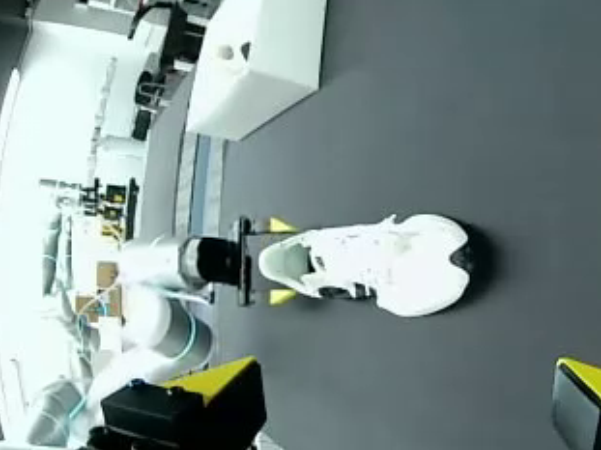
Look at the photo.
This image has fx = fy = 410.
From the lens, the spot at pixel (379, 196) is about 528mm away.
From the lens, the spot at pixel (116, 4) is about 4162mm away.
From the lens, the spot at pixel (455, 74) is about 427mm away.
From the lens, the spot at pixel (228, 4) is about 851mm away.
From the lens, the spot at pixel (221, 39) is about 937mm away.
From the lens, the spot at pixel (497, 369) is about 352mm away.
